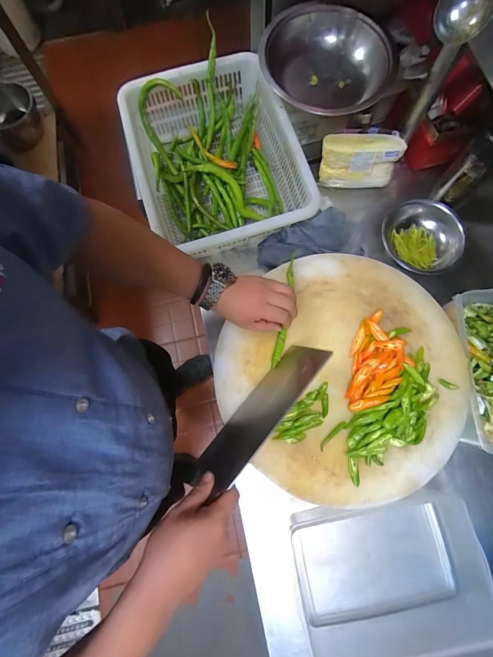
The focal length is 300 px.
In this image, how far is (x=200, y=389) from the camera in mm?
1356

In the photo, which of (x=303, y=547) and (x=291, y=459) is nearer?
(x=291, y=459)

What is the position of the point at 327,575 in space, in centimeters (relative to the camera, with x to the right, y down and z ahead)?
(13.7, 41.9, 51.1)

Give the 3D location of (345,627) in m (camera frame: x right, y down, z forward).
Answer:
(0.159, 0.480, 0.485)

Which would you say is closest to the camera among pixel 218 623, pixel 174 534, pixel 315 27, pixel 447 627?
pixel 174 534

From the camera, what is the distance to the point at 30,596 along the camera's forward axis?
0.20 metres

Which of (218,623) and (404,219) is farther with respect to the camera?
(218,623)

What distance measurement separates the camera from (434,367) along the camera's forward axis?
497mm

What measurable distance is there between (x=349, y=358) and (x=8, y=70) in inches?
76.66

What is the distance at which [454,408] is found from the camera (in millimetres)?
480

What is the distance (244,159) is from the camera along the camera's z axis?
0.67 m

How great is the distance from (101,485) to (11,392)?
11.1cm

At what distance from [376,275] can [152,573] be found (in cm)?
51.0

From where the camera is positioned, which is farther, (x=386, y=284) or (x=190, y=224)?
(x=190, y=224)

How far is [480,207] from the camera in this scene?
2.089ft

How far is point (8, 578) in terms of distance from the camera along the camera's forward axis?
0.18 m

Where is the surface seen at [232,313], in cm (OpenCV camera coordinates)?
(-2.2, -2.4, 46.6)

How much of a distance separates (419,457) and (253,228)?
456 mm

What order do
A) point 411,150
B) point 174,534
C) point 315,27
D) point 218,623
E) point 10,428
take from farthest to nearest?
point 218,623 → point 411,150 → point 315,27 → point 174,534 → point 10,428

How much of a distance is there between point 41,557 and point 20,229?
0.26 m

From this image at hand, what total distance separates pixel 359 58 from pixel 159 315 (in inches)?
44.79

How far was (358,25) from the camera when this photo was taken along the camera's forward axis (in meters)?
0.52

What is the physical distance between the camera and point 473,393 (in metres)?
0.50
